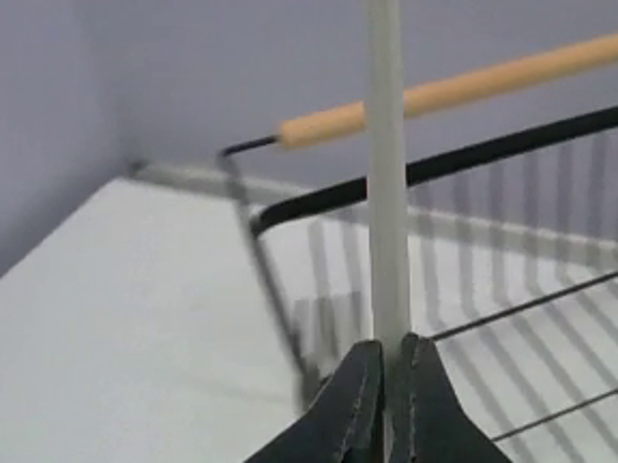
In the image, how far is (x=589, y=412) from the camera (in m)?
0.52

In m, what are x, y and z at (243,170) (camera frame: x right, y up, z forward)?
(-0.058, 0.056, 0.807)

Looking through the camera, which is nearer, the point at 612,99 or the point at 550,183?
the point at 612,99

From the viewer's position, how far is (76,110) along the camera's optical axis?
81.1 cm

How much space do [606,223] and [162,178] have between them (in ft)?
1.44

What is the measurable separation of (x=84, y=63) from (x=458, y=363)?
454 mm

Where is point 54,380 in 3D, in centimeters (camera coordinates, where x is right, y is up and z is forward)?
(-18.1, -10.8, 63.7)

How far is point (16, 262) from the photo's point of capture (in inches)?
30.81

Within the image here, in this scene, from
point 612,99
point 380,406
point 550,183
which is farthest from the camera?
point 550,183

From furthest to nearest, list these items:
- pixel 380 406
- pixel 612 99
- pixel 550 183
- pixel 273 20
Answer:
pixel 273 20, pixel 550 183, pixel 612 99, pixel 380 406

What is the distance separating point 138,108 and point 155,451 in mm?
373

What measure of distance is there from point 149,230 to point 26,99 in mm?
149

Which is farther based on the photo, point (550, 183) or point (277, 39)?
point (277, 39)

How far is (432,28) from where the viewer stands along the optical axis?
624mm

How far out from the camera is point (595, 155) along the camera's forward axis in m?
0.60

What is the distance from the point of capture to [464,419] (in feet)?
0.34

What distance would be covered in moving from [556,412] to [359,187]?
0.19 metres

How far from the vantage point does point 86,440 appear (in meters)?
0.59

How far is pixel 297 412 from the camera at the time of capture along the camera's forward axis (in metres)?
0.57

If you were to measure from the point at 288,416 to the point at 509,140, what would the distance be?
0.767 ft

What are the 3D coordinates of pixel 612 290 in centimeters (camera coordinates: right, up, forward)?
(22.6, -4.4, 60.7)

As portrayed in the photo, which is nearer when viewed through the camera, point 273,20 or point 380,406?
point 380,406

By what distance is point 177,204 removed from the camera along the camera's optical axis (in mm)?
801
